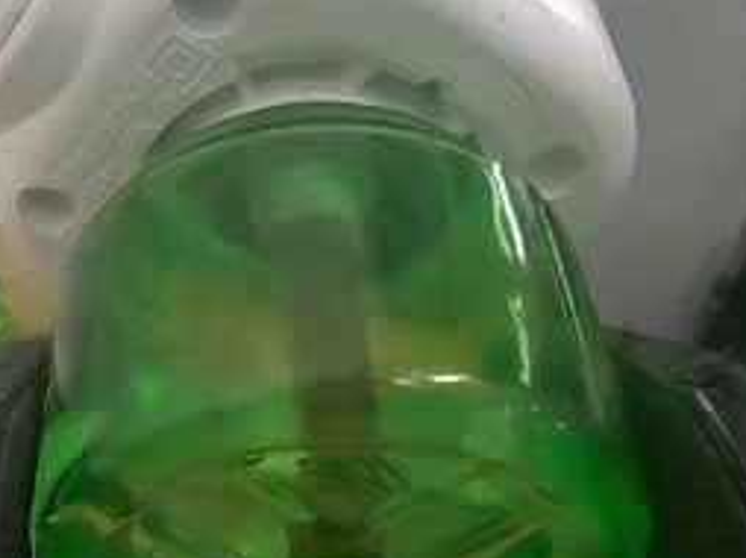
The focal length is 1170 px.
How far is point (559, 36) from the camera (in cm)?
9.3
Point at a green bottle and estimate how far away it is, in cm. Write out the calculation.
Location: (336, 483)
Opposite edges: (54, 408), (618, 408)
Apparent span = 618 - 54 = 564 px
Actual span ~ 3.8 cm
Distance = focal length * actual span / apparent span = 1170 * 3.8 / 564 = 7.9 cm
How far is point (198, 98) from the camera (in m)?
0.092
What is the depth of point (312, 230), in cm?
7.9
